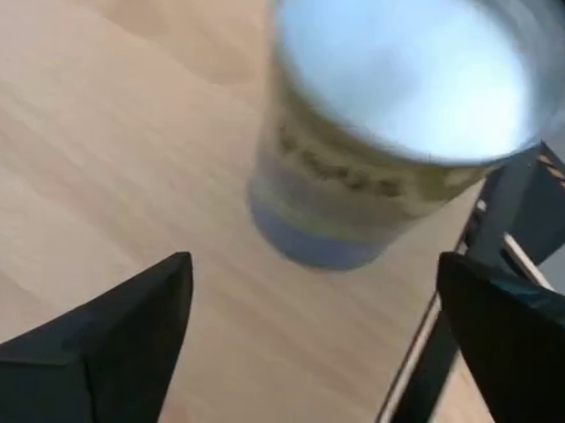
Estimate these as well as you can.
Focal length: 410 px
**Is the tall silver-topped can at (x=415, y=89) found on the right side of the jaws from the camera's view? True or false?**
true

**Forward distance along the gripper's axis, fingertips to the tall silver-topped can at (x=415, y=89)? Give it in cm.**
around 0.5 cm

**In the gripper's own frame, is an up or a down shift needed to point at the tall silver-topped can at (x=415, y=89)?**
up

